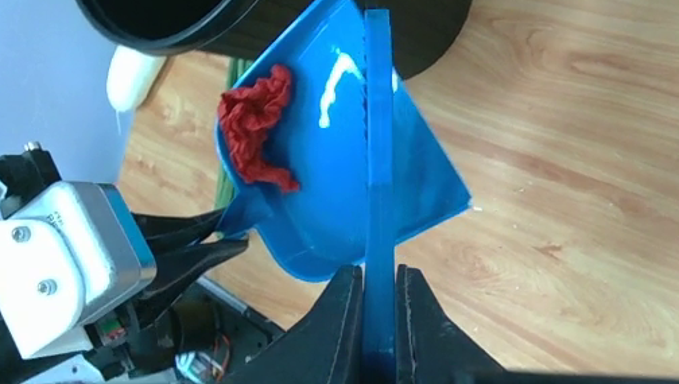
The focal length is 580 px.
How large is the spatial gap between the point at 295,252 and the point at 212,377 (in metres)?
0.441

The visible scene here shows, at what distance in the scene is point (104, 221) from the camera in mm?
202

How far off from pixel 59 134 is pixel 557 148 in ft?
2.180

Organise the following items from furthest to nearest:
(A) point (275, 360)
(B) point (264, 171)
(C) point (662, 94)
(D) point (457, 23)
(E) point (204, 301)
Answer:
(E) point (204, 301), (D) point (457, 23), (C) point (662, 94), (B) point (264, 171), (A) point (275, 360)

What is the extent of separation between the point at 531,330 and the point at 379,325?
1.407 feet

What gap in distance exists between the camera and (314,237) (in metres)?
0.330

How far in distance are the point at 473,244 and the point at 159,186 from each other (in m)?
0.452

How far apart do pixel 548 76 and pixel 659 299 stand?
204 millimetres

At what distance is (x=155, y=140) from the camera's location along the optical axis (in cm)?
79.7

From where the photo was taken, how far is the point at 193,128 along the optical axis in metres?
0.751

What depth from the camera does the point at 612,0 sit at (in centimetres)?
45.8

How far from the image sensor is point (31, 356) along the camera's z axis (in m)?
0.202

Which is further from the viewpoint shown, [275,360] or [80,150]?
[80,150]

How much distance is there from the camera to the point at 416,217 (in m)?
0.273

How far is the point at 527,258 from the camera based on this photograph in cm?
49.5

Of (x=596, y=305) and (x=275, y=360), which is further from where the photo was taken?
(x=596, y=305)

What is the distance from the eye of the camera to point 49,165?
20.5cm

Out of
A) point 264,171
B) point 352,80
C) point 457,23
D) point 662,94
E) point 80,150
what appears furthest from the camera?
point 80,150

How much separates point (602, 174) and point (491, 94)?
122 mm

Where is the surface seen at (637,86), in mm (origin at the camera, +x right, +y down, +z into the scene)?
(238, -84, 445)

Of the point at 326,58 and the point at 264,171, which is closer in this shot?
the point at 326,58

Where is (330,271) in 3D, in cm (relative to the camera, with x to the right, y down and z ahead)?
(-0.4, 4.3, 31.4)

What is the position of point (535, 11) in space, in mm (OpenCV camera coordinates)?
(172, -157, 495)
